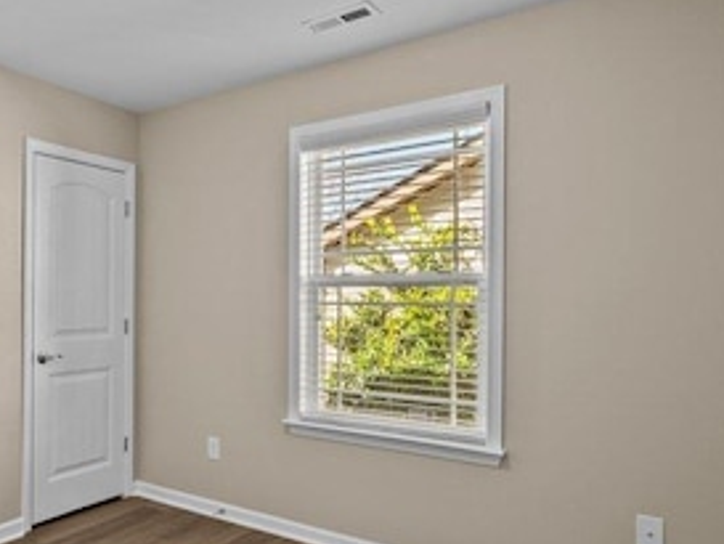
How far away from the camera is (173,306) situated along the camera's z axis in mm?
3791

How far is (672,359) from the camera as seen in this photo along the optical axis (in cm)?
280

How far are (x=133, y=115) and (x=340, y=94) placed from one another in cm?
141

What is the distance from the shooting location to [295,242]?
3.47 metres

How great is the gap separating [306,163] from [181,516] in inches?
82.4

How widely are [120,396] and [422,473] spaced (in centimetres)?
182

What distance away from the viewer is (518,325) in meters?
3.03

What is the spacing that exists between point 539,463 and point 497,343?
1.67 feet

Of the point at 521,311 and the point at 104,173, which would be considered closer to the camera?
the point at 521,311

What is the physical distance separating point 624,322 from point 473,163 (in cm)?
89

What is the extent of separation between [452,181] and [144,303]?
6.38 feet

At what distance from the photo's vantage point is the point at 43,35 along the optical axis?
2735mm

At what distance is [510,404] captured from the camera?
9.90 feet

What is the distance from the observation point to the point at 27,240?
3092 mm

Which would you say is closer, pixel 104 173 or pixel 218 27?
pixel 218 27

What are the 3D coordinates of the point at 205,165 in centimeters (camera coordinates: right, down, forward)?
(-94, -62, 375)

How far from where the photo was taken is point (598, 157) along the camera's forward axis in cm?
294

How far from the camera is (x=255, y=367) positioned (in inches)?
140

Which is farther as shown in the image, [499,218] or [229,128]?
[229,128]

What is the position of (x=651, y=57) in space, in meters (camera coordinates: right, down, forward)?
(0.98, -0.78, 2.88)

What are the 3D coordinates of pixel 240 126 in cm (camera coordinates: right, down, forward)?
(-72, -82, 367)
